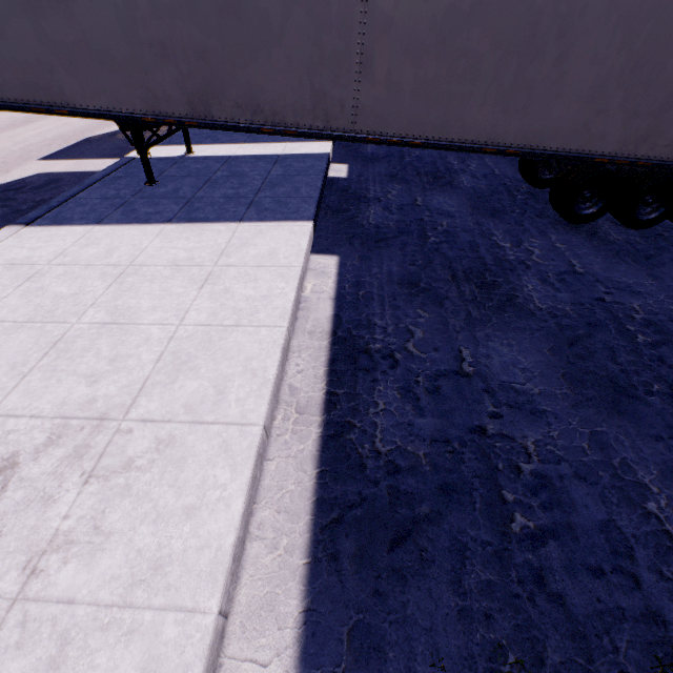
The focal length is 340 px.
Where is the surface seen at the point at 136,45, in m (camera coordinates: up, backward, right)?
(4.76, -5.51, -3.28)

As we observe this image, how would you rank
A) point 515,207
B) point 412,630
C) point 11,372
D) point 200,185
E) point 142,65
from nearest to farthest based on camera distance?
1. point 412,630
2. point 11,372
3. point 142,65
4. point 200,185
5. point 515,207

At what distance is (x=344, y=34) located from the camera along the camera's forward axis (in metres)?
5.27

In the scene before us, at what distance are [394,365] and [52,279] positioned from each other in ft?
15.7

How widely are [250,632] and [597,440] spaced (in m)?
3.60

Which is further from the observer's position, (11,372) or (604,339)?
(604,339)

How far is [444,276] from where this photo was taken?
5.56 m

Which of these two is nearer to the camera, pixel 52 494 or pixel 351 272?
pixel 52 494

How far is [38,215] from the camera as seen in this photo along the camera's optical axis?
20.2 ft

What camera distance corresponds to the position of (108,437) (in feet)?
9.24

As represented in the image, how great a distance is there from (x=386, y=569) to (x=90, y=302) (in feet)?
14.5

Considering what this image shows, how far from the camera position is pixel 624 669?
7.30ft

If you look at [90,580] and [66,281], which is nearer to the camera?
[90,580]

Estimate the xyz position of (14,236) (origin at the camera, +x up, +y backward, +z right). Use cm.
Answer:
(167, -561, -537)

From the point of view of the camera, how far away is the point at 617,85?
18.1ft

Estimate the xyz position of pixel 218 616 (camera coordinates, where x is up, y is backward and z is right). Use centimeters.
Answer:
(-165, -198, -70)

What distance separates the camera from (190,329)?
378 centimetres

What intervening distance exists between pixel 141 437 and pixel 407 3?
22.1 feet

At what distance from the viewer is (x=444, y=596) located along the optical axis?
2.47 m

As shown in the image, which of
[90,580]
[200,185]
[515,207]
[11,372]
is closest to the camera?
[90,580]

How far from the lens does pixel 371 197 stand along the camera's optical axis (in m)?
7.87

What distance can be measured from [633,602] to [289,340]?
11.9ft

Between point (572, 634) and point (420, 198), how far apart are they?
7.74 metres
